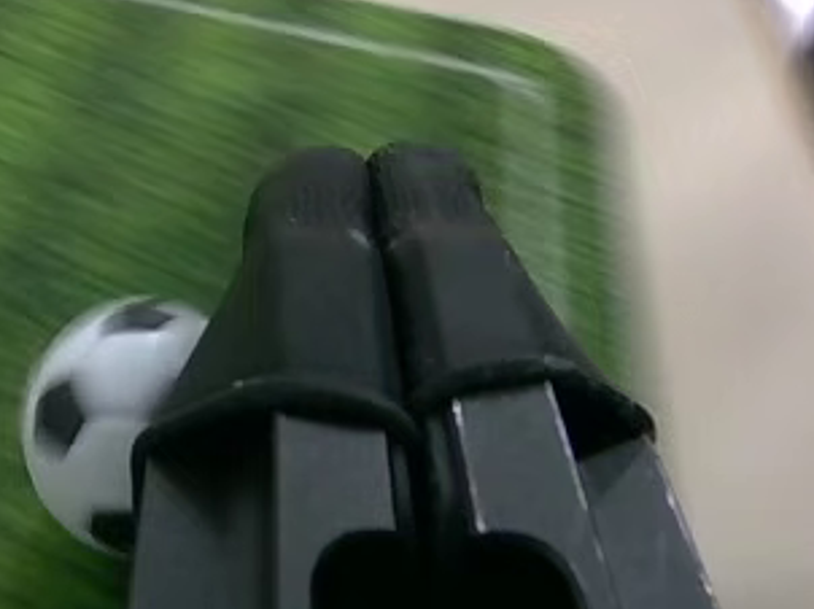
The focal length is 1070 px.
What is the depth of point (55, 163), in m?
0.144
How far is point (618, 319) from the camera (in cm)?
13.4
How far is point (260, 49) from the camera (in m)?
0.167
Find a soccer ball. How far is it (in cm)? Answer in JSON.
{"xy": [103, 416], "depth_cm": 10.4}
